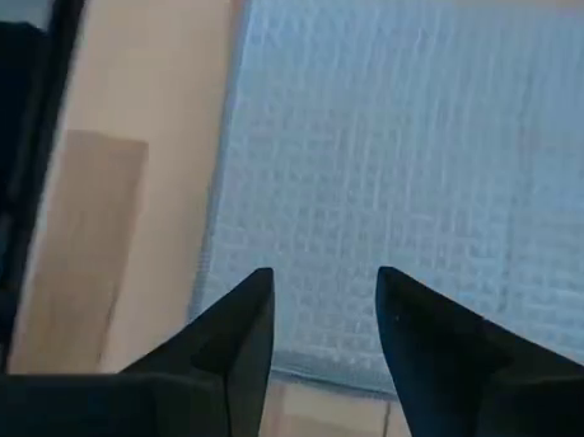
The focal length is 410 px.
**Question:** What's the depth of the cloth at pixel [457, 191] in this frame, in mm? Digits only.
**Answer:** 174

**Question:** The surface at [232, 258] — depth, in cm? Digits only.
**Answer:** 18.4

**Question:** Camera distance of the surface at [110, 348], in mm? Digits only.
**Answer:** 189

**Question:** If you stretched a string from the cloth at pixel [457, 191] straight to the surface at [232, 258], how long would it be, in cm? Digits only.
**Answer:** 10.0

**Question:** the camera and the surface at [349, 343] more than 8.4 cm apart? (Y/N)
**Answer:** Y.

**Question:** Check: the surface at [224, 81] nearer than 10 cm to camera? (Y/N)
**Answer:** N.

